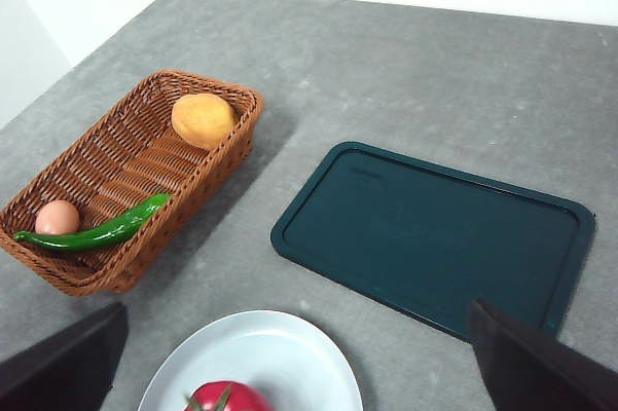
Aiming the tool tip at the plate at (290, 369) without moving forward requires 6 mm left and 196 mm down.
Along where the gripper points, the separation between its tips and the orange-yellow fruit at (204, 119) is 414 mm.
Relative to the end effector, the orange-yellow fruit at (204, 119) falls on the left.
Between the dark green flat tray at (433, 236) and the green pepper at (98, 228), my fingertips are closest to the dark green flat tray.
The remaining forward travel before the fingers are even with the plate at (290, 369) is 206 mm.
